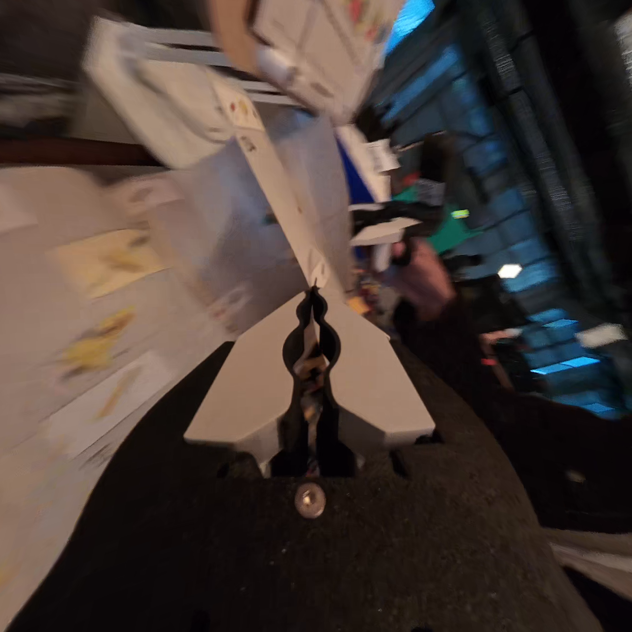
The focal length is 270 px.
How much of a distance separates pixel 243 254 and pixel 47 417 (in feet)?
0.581

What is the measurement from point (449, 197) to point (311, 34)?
0.237 meters

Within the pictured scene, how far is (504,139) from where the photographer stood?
193.46 inches

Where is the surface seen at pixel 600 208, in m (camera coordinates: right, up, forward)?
(4.453, 1.687, 4.150)

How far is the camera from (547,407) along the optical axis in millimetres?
453

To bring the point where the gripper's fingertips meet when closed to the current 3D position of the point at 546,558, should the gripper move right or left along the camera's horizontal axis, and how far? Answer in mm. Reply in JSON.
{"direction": "right", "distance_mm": 40}

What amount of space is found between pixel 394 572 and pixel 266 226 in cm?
28.4

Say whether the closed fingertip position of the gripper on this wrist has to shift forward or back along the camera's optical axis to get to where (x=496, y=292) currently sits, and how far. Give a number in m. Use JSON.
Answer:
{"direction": "forward", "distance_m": 1.261}

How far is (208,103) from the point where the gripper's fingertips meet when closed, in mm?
344

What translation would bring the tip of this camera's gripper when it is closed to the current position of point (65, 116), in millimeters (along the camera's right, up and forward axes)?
(-161, 114, 18)

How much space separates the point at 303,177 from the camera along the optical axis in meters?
0.181

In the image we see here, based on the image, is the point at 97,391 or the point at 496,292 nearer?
the point at 97,391

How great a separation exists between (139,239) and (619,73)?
4.087 metres

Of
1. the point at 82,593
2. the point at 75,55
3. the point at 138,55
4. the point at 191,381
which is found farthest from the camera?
the point at 138,55

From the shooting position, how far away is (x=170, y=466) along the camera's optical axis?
58 millimetres

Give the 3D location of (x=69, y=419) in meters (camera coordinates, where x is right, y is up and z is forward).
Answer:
(-0.114, -0.048, 0.122)

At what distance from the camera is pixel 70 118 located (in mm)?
175

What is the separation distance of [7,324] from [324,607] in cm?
16.2

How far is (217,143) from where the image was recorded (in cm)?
32.8

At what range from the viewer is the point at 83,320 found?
0.133 metres

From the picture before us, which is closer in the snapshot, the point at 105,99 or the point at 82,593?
the point at 82,593

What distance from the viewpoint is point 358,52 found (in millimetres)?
302

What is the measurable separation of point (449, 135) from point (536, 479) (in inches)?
19.12

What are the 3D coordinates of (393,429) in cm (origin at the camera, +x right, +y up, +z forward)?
(1.9, -2.8, 6.6)

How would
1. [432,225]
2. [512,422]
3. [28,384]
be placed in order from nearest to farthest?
1. [28,384]
2. [432,225]
3. [512,422]

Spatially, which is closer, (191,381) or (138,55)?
(191,381)

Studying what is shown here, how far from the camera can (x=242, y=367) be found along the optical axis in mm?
84
